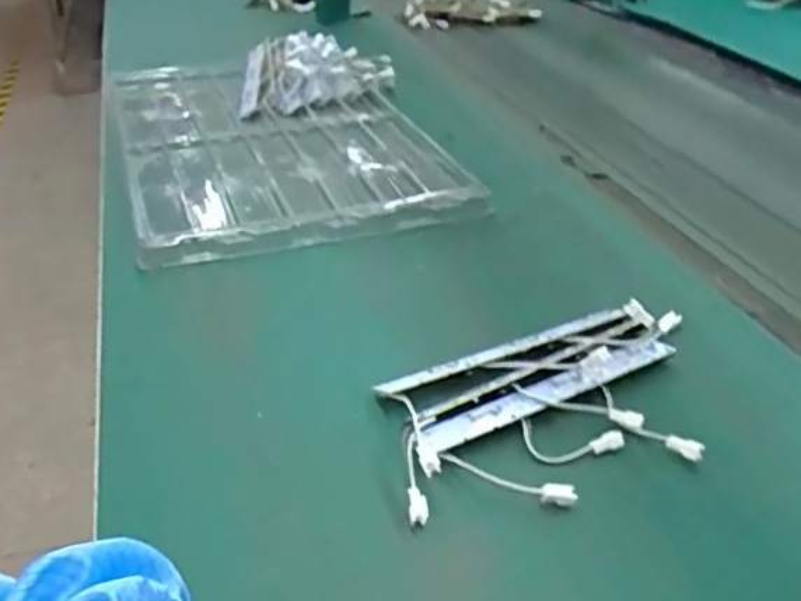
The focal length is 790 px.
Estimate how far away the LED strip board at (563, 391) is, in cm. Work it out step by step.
Endpoints: (423, 442), (662, 342)
Actual span ~ 16.3 cm
Span in pixels = sqrt((662 - 423)**2 + (442 - 342)**2) = 259 px
Distance from the camera = focal length * actual span / span in pixels = 790 * 16.3 / 259 = 49.7 cm
